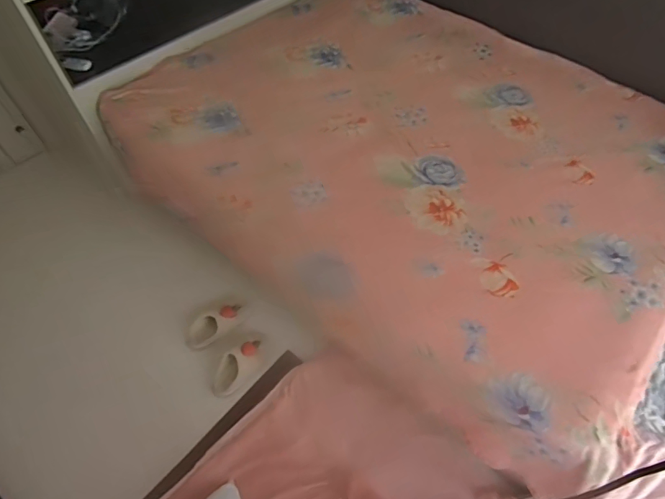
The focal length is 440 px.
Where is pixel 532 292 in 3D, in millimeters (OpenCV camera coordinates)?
(560, 122, 1175)

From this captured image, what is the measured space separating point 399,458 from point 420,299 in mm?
506

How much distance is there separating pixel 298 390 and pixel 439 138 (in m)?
1.037

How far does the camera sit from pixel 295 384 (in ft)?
4.860

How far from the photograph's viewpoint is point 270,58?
1928 mm

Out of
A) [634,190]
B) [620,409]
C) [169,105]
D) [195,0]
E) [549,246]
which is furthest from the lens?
[195,0]

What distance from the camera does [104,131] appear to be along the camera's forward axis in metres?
1.838

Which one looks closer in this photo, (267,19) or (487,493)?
(487,493)

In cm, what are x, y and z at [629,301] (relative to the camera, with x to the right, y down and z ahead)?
(84.2, 14.8, 116.7)

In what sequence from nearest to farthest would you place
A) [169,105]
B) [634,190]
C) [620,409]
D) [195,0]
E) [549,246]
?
[620,409], [549,246], [634,190], [169,105], [195,0]

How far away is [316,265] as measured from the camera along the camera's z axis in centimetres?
137.7

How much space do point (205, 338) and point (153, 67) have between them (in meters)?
1.147

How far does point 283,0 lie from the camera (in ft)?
7.681

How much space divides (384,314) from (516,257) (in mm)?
435

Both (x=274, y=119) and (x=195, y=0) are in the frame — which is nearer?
(x=274, y=119)

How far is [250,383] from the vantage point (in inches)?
60.44

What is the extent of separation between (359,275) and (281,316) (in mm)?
416

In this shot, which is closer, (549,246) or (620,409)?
(620,409)

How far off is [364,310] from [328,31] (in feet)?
4.699

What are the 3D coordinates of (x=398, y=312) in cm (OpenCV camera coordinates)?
(20.9, 19.8, 134.7)

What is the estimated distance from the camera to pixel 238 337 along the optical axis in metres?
1.641

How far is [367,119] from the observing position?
1660mm

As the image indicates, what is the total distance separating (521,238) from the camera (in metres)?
1.299
